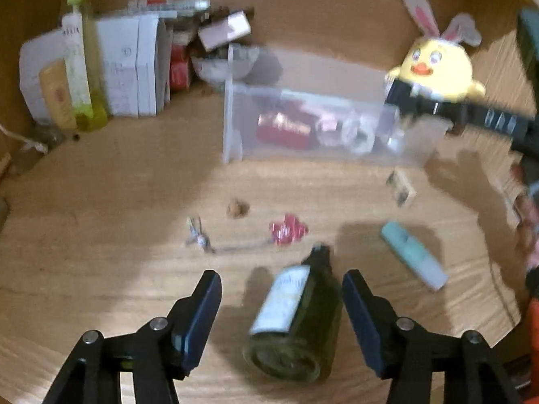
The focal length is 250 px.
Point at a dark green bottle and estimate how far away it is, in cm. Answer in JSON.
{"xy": [297, 327], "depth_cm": 9.5}
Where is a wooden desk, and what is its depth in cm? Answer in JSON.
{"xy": [101, 274], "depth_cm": 13.7}
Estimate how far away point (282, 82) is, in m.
0.325
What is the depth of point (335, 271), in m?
0.173
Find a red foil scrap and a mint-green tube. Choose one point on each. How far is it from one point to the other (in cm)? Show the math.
Red foil scrap: at (287, 229), depth: about 19.1 cm
Mint-green tube: at (412, 254), depth: about 17.8 cm
Offset in the image plane: about 10.3 cm
Depth offset = 19.1 - 17.8 = 1.3 cm
Total distance = sqrt(offset in the image plane^2 + depth offset^2) = sqrt(10.3^2 + 1.3^2) = 10.4 cm
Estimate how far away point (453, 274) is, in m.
0.185
